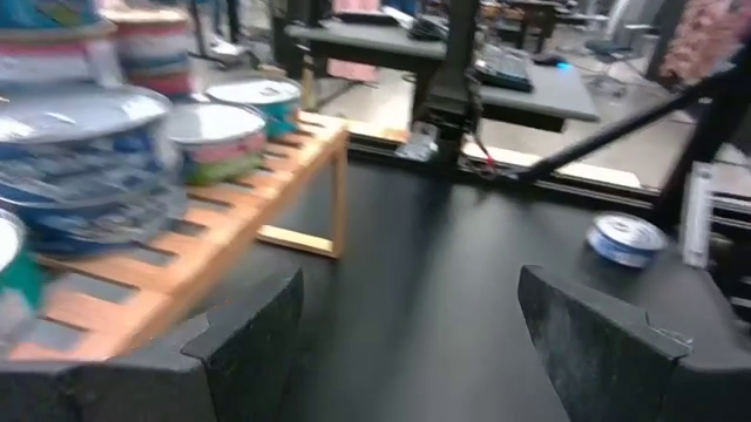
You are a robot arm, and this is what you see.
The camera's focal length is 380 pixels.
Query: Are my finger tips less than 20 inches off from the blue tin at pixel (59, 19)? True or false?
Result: true
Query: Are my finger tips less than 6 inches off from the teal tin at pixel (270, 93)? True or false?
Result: false
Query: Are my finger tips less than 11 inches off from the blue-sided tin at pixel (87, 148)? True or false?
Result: true
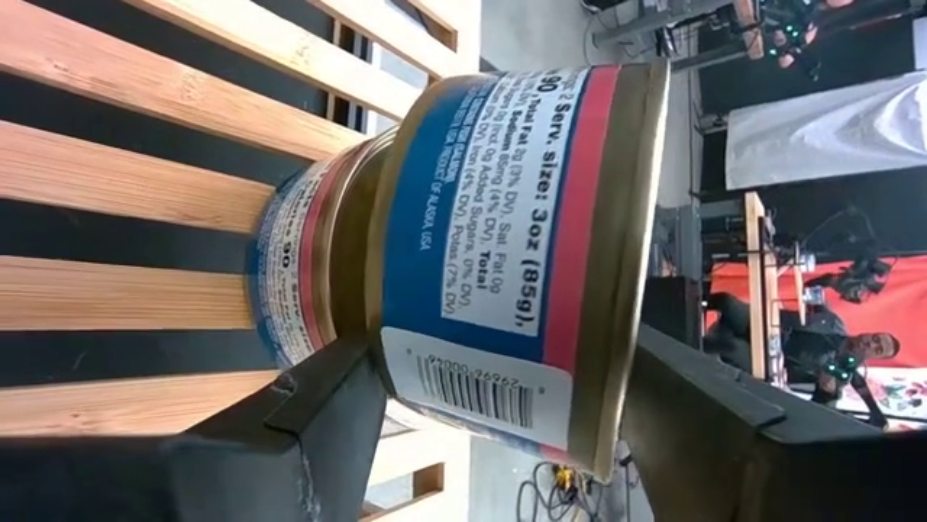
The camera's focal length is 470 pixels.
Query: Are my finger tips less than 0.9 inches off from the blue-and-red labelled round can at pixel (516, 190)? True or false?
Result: false
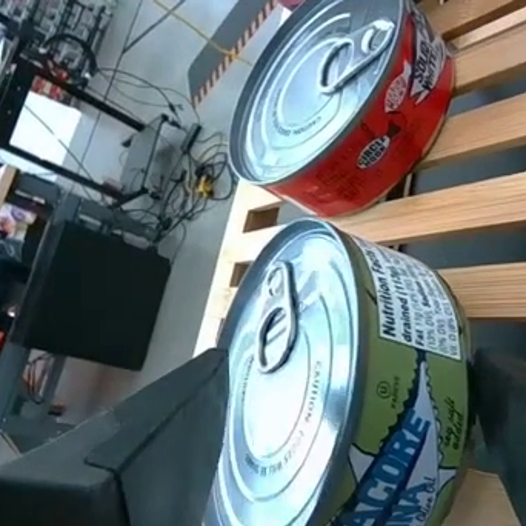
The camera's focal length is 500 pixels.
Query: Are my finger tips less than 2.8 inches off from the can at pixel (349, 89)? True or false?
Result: false
